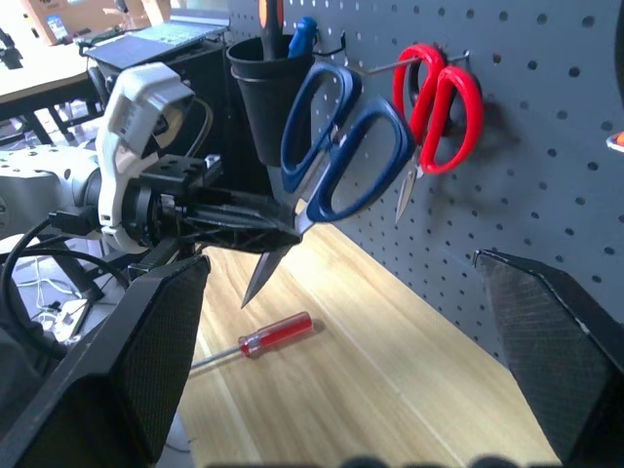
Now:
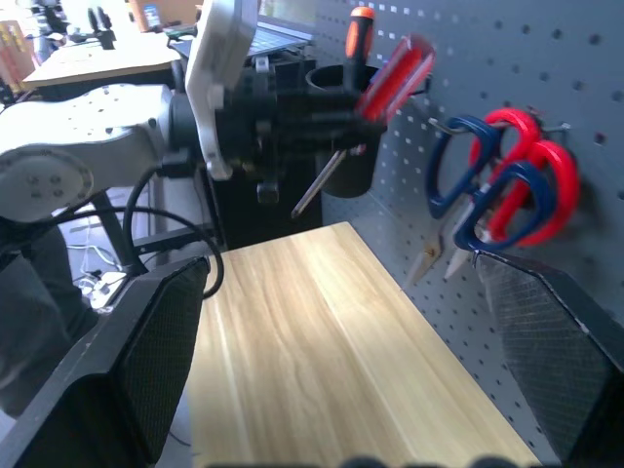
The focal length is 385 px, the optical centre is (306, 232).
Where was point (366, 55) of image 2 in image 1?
[281, 24]
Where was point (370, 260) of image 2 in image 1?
[326, 227]
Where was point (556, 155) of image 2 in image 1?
[461, 80]
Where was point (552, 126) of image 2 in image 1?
[456, 55]
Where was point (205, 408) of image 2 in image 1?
[192, 397]
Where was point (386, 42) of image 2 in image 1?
[297, 9]
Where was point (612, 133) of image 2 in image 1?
[506, 51]
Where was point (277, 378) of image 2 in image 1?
[257, 353]
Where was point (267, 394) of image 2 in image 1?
[250, 370]
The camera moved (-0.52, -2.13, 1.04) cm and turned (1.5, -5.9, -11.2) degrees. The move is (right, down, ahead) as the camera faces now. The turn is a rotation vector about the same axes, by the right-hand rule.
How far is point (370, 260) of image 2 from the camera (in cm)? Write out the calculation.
Same point in image 1: (326, 227)
Lens distortion: small
Without the rotation = (326, 227) rotated by (-1.5, 5.9, 11.2) degrees = (365, 245)
Disparity in y = 245 - 260 = -15 px
Pixels from centre = 245 - 232 = 13 px
Depth = (focal length × move down - pixels from centre × move ahead) / disparity = (385 × (-2.13) - 13 × 1.04) / (-15) = (-820.05 - 13.52) / (-15) = -833.57 / (-15) = 55.6 cm
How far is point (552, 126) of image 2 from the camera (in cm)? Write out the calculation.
Same point in image 1: (456, 55)
Lens distortion: small
Without the rotation = (456, 55) rotated by (-1.5, 5.9, 11.2) degrees = (534, 96)
Disparity in y = 96 - 126 = -30 px
Pixels from centre = 96 - 232 = -136 px
Depth = (focal length × move down - pixels from centre × move ahead) / disparity = (385 × (-2.13) - (-136) × 1.04) / (-30) = (-820.05 - (-141.44)) / (-30) = -678.61 / (-30) = 22.6 cm
